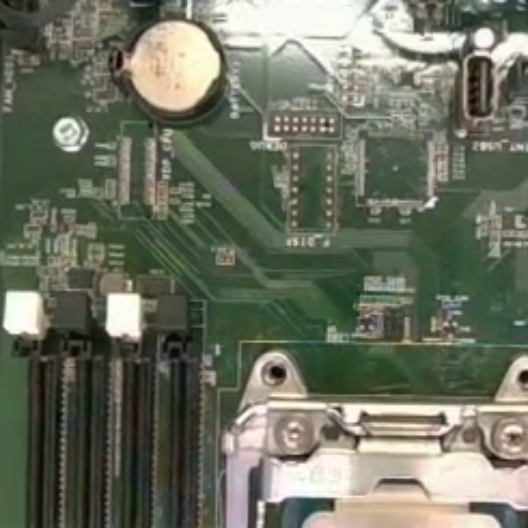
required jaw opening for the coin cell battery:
0.024 m.
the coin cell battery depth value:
0.184 m.
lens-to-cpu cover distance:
0.182 m.
